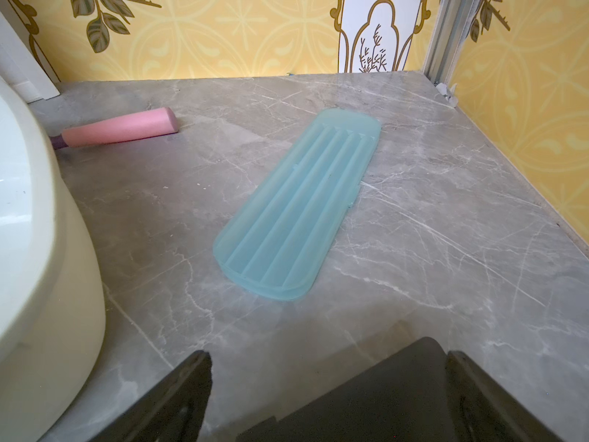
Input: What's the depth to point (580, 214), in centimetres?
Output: Seen from the camera, point (580, 214) lies at a depth of 22.6 cm.
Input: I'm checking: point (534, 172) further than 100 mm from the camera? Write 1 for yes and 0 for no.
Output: 1
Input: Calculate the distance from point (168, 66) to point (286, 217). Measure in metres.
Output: The segment joining point (168, 66) and point (286, 217) has a length of 0.358 m.
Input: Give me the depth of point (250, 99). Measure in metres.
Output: Point (250, 99) is at a depth of 0.354 m.
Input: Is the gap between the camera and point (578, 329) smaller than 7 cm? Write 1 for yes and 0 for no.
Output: 0
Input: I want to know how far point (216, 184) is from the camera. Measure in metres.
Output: Point (216, 184) appears at a camera distance of 0.249 m.
